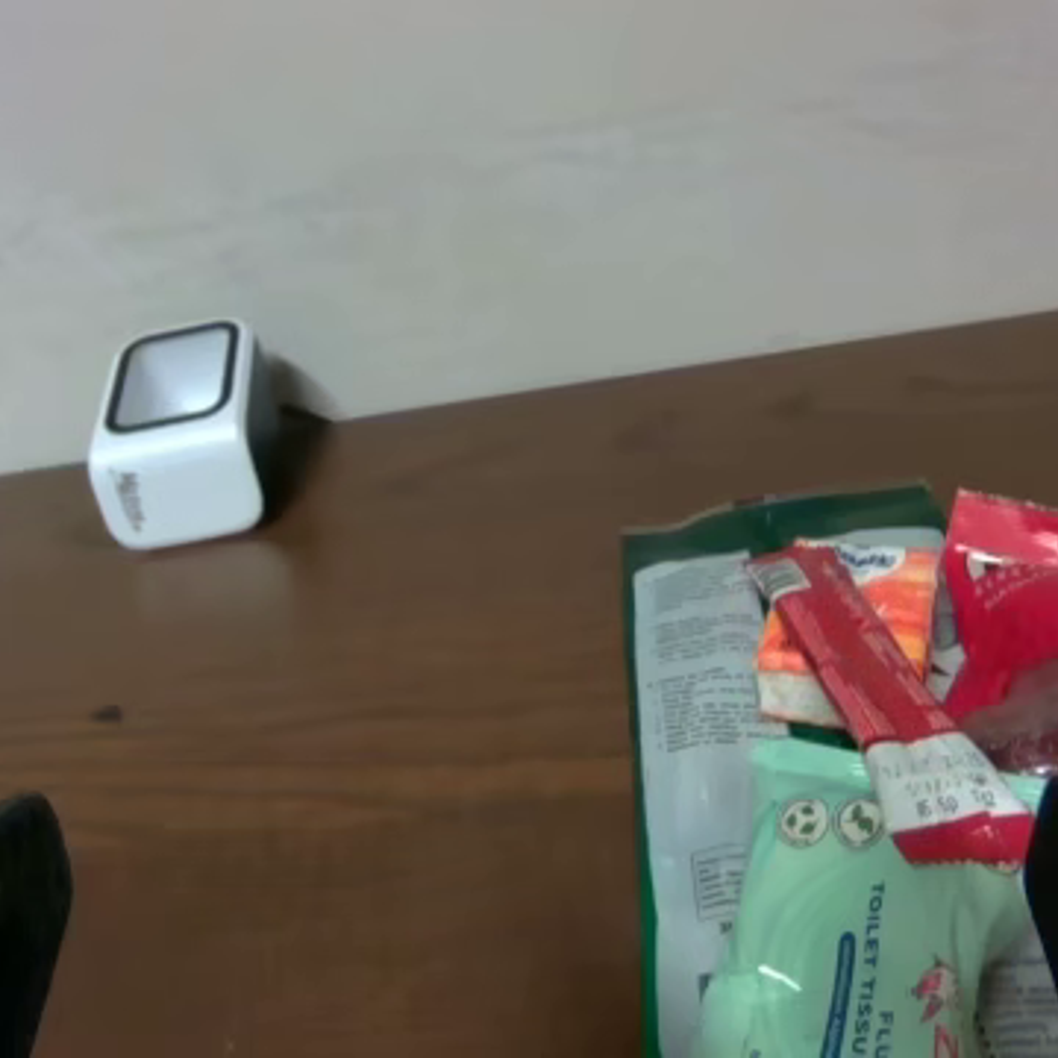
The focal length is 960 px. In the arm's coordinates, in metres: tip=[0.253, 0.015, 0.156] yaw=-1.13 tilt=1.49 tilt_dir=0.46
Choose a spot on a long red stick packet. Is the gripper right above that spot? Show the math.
Long red stick packet: pixel (956, 812)
Spot straight below the gripper: below the picture
Gap right in the picture ≈ 0.075 m
Gap up in the picture ≈ 0.089 m
Picture right, in the arm's axes = (cos(yaw), sin(yaw)) = (cos(-1.13), sin(-1.13)) = (0.427, -0.904)
Picture up, in the arm's axes = (-sin(yaw), cos(yaw)) = (0.904, 0.427)
Move = gap right × picture right + gap up × picture up = 0.075 × (0.427, -0.904) + 0.089 × (0.904, 0.427) = (0.112, -0.030) m
Target = tip + move = (0.253, 0.015) + (0.112, -0.030) = (0.365, -0.015) m
Length of the move = √(0.112² + (-0.030)²) = 0.116 m
Lined up (within 0.02 m)? 0.116 ≥ 0.02, so no
